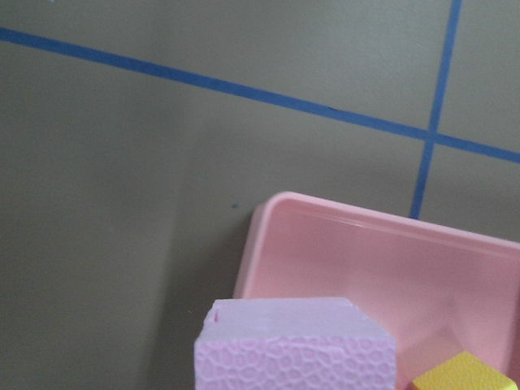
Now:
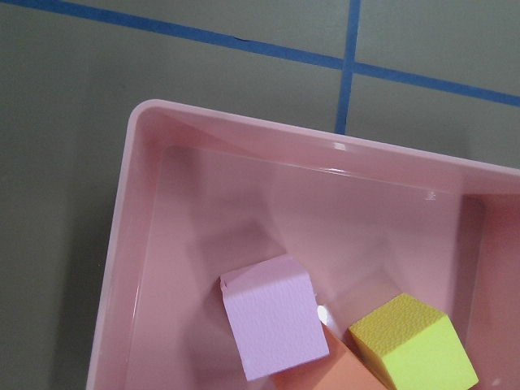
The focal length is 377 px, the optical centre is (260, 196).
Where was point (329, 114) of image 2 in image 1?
[409, 182]
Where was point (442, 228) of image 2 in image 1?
[506, 293]
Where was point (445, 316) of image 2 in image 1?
[513, 383]
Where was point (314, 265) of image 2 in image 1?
[386, 321]
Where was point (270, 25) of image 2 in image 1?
[362, 97]
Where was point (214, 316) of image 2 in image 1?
hidden
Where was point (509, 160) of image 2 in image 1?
out of view
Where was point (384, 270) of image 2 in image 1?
[449, 329]
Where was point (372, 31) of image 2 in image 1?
[456, 104]
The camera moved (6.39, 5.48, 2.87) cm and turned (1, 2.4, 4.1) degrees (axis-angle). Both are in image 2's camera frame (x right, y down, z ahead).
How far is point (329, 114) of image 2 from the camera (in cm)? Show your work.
In image 1: (409, 182)
Lens distortion: small
With the camera's turn undone = (409, 182) rotated by (-1, -2.4, -4.1) degrees = (390, 179)
Disparity in y = 179 - 114 = 65 px
Pixels from centre = 179 - 196 = -17 px
Depth = (focal length * move down - pixels from centre * move ahead) / disparity = (377 * 5.48 - (-17) * 2.87) / 65 = (2065.96 - (-48.79)) / 65 = 2114.75 / 65 = 32.5 cm
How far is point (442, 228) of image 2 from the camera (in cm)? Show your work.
In image 1: (506, 293)
Lens distortion: small
With the camera's turn undone = (506, 293) rotated by (-1, -2.4, -4.1) degrees = (491, 280)
Disparity in y = 280 - 228 = 52 px
Pixels from centre = 280 - 196 = 84 px
Depth = (focal length * move down - pixels from centre * move ahead) / disparity = (377 * 5.48 - 84 * 2.87) / 52 = (2065.96 - 241.08) / 52 = 1824.88 / 52 = 35.1 cm
